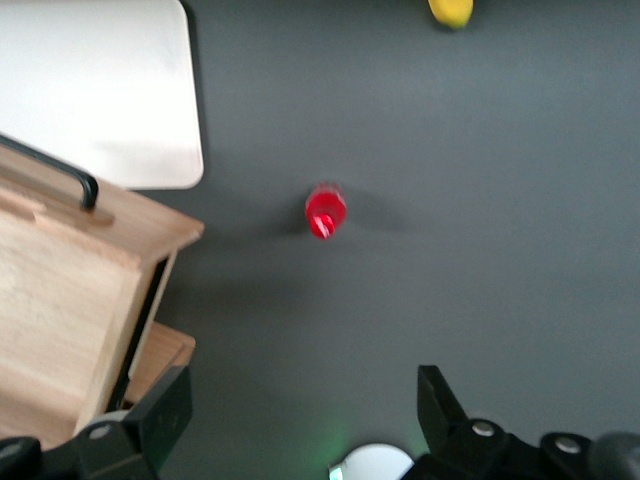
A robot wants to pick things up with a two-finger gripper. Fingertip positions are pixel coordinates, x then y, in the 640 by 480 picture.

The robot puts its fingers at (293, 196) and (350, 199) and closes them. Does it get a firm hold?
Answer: No

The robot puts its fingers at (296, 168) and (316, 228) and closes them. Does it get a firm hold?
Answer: No

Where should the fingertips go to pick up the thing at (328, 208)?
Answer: [[299, 205], [352, 220]]

